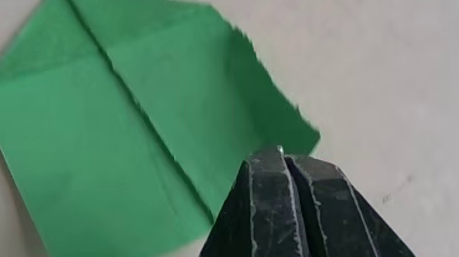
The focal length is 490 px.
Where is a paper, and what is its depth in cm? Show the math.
Location: (131, 149)
Opposite edges: (21, 194), (231, 26)
Span in the image = sqrt((231 - 21)^2 + (194 - 26)^2) = 269 px
True span: about 8.6 cm
Depth = focal length * true span / span in the image = 490 * 8.6 / 269 = 15.7 cm
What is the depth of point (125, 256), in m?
0.13
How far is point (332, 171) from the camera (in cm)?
8.1
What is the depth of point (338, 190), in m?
0.07
